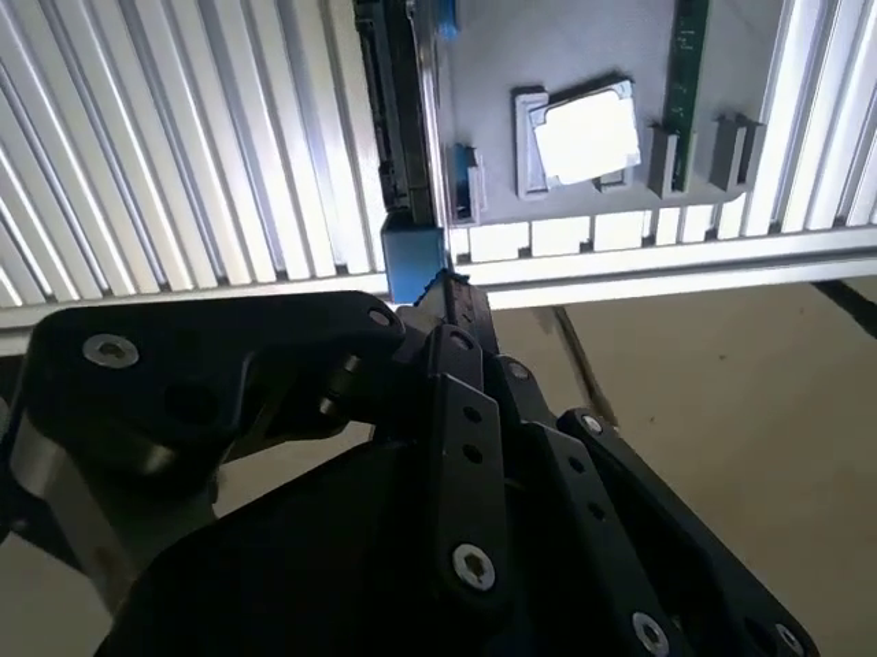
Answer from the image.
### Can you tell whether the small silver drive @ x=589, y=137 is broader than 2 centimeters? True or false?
True.

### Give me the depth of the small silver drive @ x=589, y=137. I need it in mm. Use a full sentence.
Measured from the camera, the small silver drive @ x=589, y=137 is 292 millimeters away.

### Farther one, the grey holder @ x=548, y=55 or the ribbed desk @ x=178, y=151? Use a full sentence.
Checking the grey holder @ x=548, y=55 against the ribbed desk @ x=178, y=151, the farther from the camera turns out to be the ribbed desk.

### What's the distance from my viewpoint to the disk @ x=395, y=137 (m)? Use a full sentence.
In this image, the depth of the disk @ x=395, y=137 is roughly 0.162 meters.

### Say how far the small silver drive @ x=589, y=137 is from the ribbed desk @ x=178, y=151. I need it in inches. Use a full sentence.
In the real scene, the small silver drive @ x=589, y=137 and the ribbed desk @ x=178, y=151 are separated by 9.5 inches, point to point.

